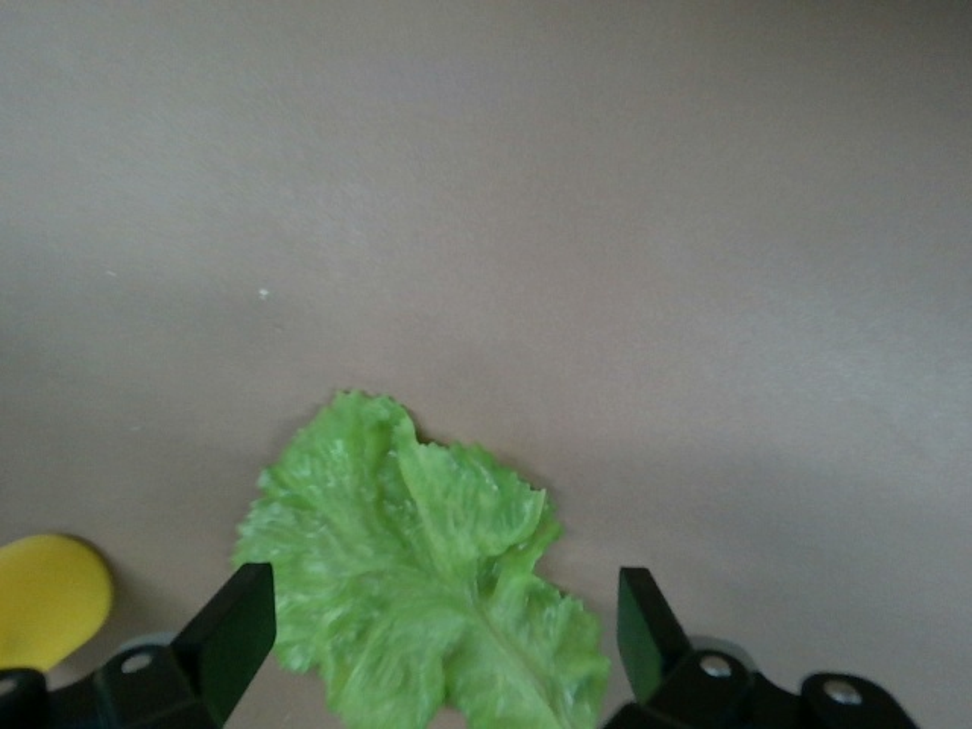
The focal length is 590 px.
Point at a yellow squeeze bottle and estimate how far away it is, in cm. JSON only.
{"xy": [55, 580], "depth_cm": 20.8}
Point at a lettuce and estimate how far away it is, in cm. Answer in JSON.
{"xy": [403, 545], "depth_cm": 22.0}
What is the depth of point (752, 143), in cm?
22.1
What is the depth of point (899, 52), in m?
0.22
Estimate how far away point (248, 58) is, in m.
0.22
